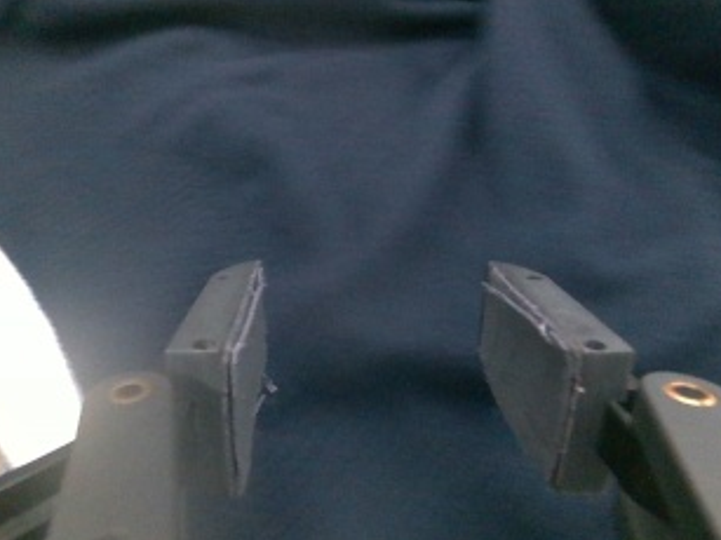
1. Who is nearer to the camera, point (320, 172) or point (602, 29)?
Point (320, 172).
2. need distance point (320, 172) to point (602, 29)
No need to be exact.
170 mm.
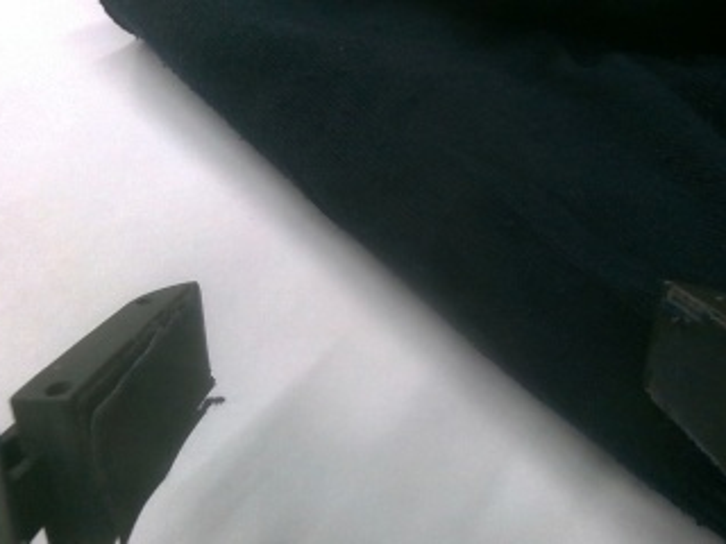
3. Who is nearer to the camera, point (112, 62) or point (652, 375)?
Point (652, 375).
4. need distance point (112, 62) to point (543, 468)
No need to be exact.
230 mm.
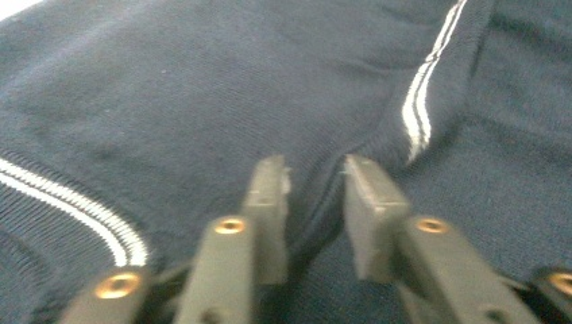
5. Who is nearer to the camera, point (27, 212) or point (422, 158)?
Point (27, 212).
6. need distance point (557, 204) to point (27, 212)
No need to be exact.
253 mm.
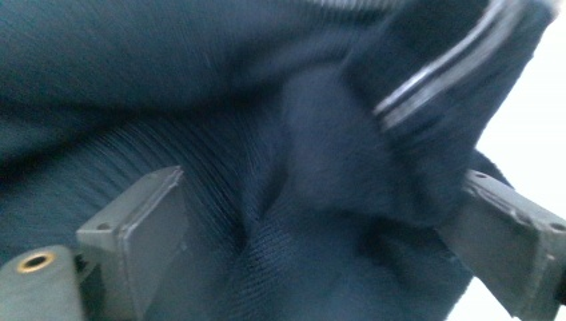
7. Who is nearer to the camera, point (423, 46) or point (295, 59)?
Point (423, 46).
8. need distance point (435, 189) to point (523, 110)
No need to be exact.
186 mm.
